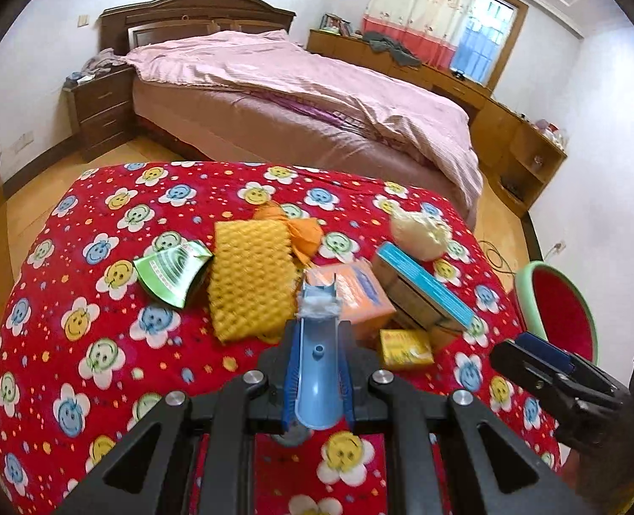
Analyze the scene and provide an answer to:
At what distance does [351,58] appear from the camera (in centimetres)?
244.4

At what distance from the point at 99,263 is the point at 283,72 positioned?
1.15m

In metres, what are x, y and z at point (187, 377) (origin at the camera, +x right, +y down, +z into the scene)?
(-0.084, 0.077, 0.139)

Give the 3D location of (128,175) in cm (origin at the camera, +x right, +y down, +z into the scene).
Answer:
(-23.6, -10.2, 25.1)

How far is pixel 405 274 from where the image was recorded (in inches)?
6.93

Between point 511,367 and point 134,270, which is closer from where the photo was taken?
point 511,367

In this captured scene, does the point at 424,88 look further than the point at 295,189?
Yes

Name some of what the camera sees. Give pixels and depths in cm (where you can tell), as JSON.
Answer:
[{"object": "pink cover", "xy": [304, 95], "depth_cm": 77.5}, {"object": "yellow foam net", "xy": [251, 277]}, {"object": "dark nightstand", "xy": [101, 108]}, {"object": "green wrapper", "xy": [173, 273], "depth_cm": 17.8}]

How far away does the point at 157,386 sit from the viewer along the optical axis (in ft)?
0.42

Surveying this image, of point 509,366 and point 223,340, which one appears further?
point 223,340

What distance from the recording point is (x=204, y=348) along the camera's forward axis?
0.512 ft

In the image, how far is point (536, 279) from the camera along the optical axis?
32.0 cm

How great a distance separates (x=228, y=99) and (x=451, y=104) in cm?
165.2

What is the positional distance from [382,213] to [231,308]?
0.21 m

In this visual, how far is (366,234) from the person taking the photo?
0.27 m

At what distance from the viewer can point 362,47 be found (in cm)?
231.1

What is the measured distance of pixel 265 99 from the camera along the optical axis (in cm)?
81.9

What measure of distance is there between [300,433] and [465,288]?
0.22 meters
